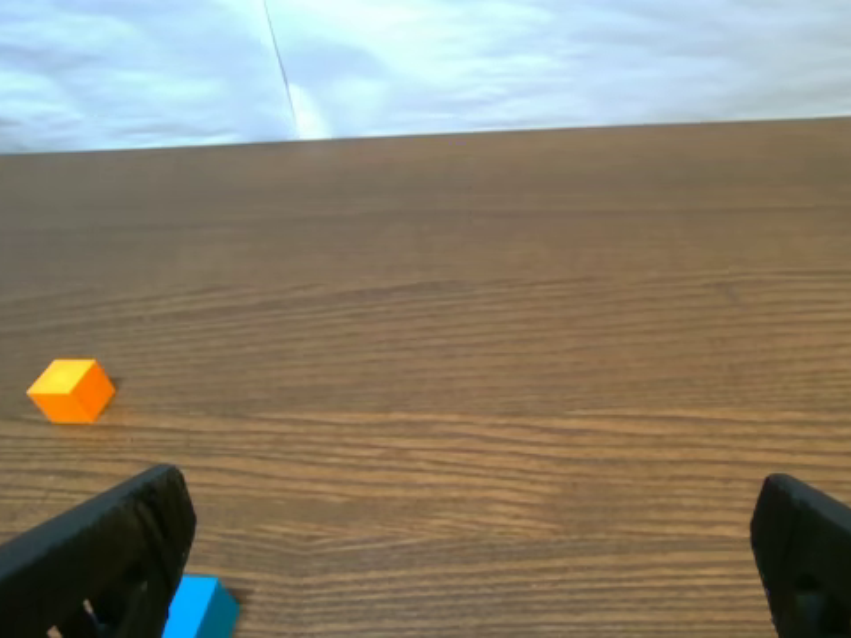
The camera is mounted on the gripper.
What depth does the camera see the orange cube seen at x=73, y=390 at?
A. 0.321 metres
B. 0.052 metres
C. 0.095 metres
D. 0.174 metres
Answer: A
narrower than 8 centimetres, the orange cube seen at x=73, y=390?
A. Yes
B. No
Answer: A
